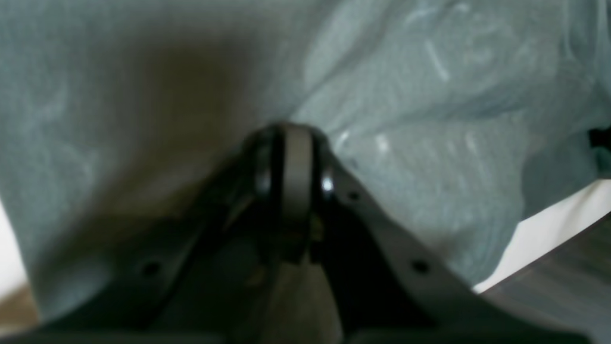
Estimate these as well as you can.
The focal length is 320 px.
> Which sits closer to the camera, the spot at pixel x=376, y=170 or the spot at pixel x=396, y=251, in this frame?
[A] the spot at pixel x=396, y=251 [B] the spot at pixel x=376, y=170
[A] the spot at pixel x=396, y=251
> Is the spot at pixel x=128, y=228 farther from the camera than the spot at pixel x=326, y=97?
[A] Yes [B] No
[B] No
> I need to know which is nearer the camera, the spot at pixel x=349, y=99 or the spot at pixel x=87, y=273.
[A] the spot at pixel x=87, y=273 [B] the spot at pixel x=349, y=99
[A] the spot at pixel x=87, y=273
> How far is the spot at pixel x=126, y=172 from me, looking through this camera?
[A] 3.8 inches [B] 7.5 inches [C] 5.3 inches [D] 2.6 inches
[A] 3.8 inches
